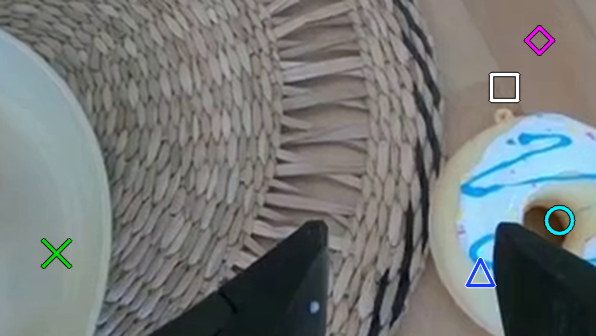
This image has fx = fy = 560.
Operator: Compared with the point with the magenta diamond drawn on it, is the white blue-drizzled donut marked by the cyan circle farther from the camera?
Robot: no
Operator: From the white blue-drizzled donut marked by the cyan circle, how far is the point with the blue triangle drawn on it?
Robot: It's about 1.6 inches.
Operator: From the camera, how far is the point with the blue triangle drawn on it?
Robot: That's 6.9 inches.
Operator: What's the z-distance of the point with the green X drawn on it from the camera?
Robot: Close to 8.4 inches.
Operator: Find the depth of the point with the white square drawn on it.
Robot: Around 8.9 inches.
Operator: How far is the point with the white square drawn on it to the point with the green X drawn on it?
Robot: approx 7.4 inches
